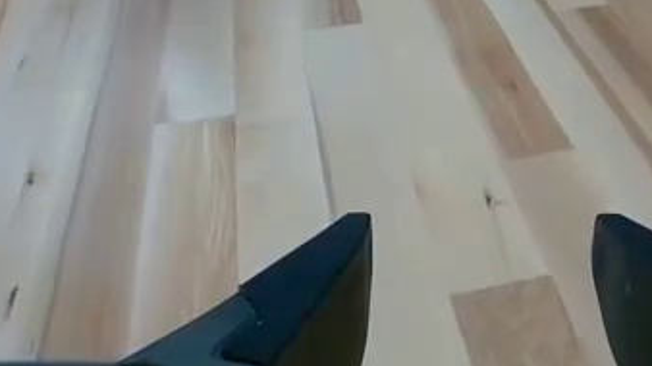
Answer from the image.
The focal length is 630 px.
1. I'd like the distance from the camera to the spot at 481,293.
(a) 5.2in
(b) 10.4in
b
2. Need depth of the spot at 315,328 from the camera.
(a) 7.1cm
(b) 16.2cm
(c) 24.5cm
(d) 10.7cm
a
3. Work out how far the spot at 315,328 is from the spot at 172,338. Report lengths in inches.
0.6in.
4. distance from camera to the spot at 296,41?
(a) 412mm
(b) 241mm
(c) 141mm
a
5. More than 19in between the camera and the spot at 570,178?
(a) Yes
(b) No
b
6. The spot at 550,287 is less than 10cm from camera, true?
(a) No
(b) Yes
a
